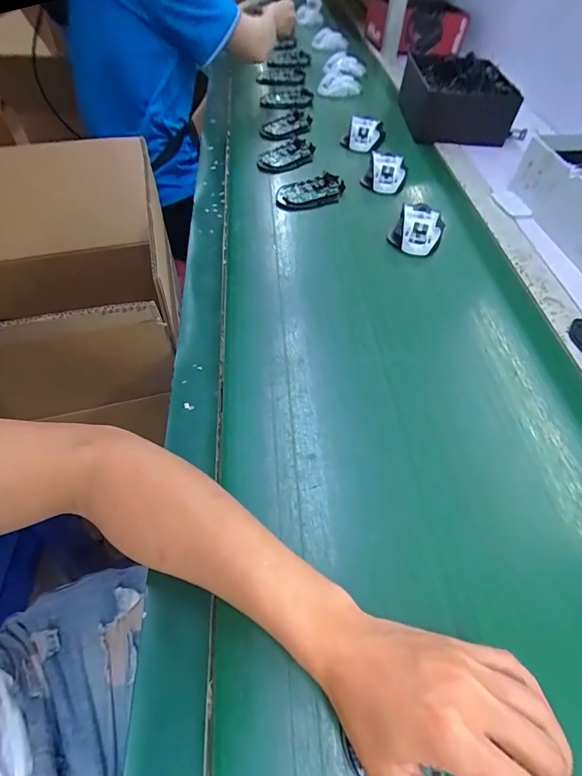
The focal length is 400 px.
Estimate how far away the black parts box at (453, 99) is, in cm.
85.7
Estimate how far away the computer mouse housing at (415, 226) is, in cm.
59.2
